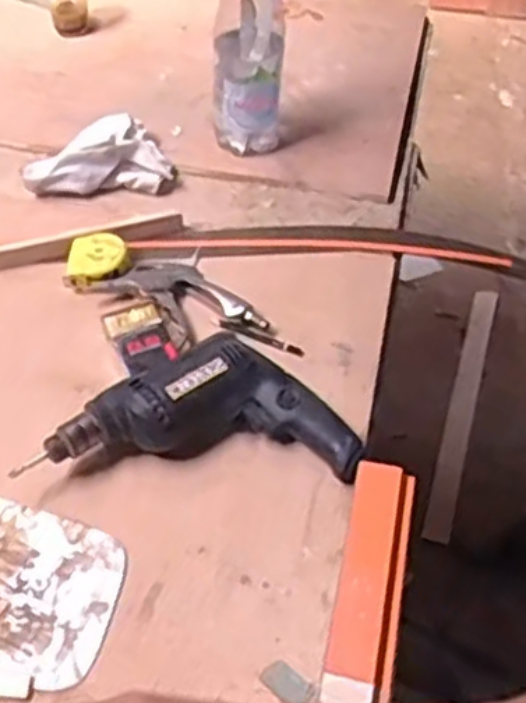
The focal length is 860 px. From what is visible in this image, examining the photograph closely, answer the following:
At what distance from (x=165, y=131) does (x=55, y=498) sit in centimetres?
53.4

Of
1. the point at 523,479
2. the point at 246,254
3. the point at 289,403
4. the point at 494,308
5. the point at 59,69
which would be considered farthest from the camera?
the point at 494,308

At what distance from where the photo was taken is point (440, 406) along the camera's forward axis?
194.3cm

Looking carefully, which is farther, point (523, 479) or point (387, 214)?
point (523, 479)

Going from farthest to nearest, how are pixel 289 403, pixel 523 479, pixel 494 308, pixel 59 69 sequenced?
1. pixel 494 308
2. pixel 523 479
3. pixel 59 69
4. pixel 289 403

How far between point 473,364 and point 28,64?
1193 mm

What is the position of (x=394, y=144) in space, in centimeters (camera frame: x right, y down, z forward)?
(17.3, -27.4, 113.7)

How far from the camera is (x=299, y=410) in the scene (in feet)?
2.655

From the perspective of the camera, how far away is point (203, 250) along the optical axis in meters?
0.987

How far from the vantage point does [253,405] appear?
31.84 inches

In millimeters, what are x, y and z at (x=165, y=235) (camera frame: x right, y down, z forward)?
(-113, -135, 990)

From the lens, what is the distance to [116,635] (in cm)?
70.9

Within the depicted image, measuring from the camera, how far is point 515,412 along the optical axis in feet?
6.250

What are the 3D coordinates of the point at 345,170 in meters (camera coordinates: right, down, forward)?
(0.104, -0.228, 1.083)

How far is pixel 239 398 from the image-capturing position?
808 mm

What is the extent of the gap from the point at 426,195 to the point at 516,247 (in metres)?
0.272

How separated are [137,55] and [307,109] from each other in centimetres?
28.6

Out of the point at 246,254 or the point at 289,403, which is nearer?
the point at 289,403

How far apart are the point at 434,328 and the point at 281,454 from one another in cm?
135.3

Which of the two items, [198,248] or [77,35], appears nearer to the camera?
[198,248]

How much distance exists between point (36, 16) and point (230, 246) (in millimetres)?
650

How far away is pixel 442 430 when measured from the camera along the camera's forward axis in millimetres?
1899

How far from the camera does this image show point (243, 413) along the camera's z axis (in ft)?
2.661
